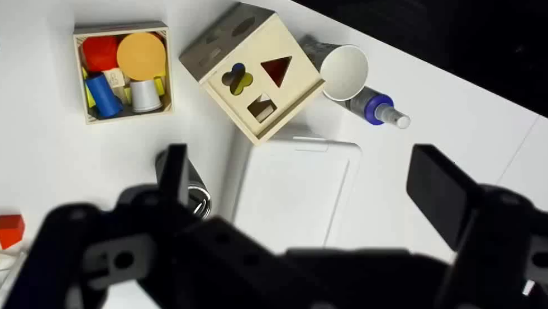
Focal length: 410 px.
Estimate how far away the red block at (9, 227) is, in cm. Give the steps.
True size ≈ 4.9 cm
Edge pixels: (9, 215), (10, 246)
Apparent size = √((10 − 9)² + (246 − 215)²) = 31 px
Distance = focal length × true size / apparent size = 410 × 4.9 / 31 = 64.8 cm
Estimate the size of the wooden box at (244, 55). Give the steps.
True size ≈ 18.9 cm
Edge pixels: (215, 23), (296, 113)
Apparent size = √((296 − 215)² + (113 − 23)²) = 121 px
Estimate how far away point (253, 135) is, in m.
0.62
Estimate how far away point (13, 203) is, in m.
0.66
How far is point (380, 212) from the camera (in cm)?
88.9
